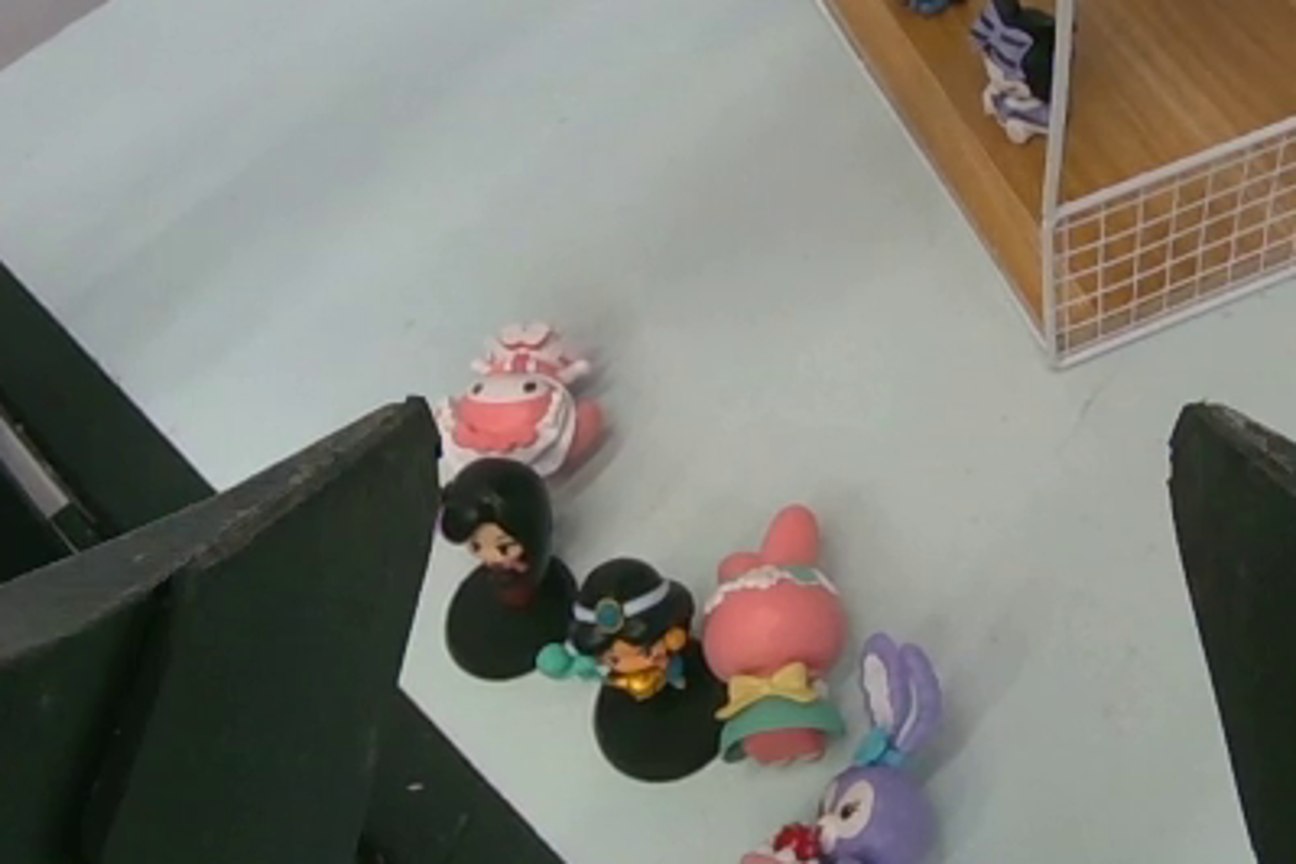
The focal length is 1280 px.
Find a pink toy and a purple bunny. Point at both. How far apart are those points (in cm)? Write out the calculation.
Pink toy: pixel (777, 618), depth ~ 37.3 cm
Purple bunny: pixel (878, 829), depth ~ 33.4 cm
Offset across the image ~ 5.3 cm
Depth offset = 37.3 - 33.4 = 3.9 cm
Distance = sqrt(offset across the image**2 + depth offset**2) = sqrt(5.3**2 + 3.9**2) = 6.6 cm
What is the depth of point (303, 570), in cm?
11.1
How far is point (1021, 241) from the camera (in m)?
0.48
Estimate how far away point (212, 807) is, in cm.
9.4
